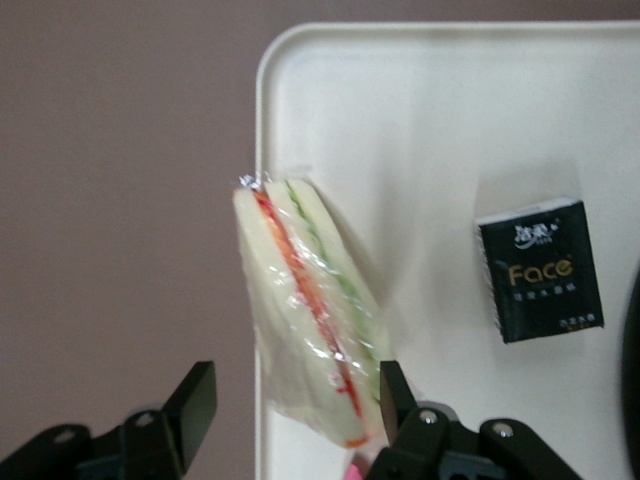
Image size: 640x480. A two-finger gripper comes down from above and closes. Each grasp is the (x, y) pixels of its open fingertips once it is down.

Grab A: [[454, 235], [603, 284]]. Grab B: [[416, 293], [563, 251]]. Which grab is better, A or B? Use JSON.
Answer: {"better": "A", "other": "finger_hits_object"}

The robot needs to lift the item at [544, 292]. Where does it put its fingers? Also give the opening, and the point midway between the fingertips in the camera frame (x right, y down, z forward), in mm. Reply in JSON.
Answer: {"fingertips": [[463, 279], [600, 251]], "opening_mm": 75, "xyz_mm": [119, 15, 222]}

